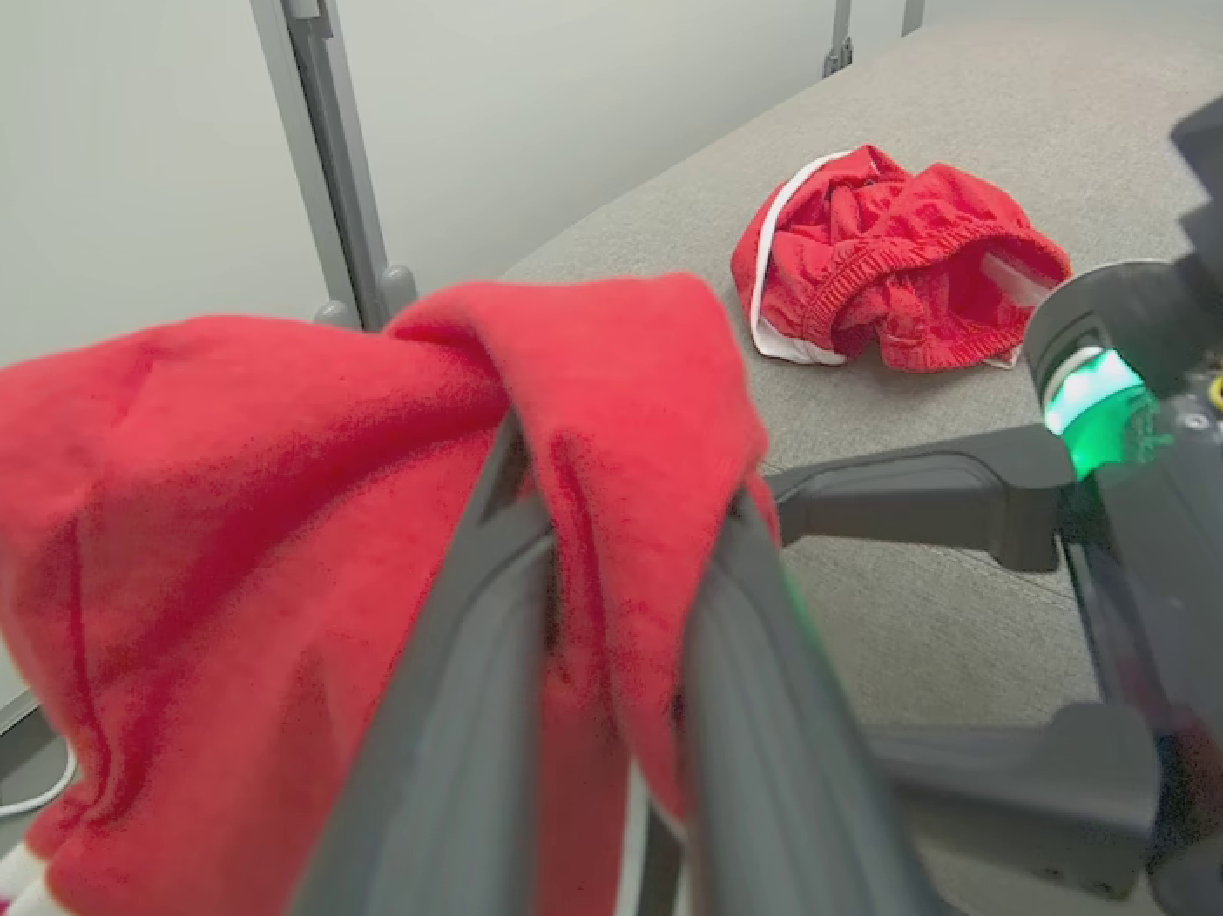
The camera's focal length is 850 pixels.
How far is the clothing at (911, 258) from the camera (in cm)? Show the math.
Real size ≈ 17.6 cm
Edge pixels: (736, 247), (1070, 269)
Size in pixels = sqrt((1070 - 736)^2 + (269 - 247)^2) = 335 px
Depth = focal length * real size / size in pixels = 850 * 17.6 / 335 = 44.7 cm
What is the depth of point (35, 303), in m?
0.574
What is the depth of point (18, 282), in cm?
56.1
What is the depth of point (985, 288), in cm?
45.3
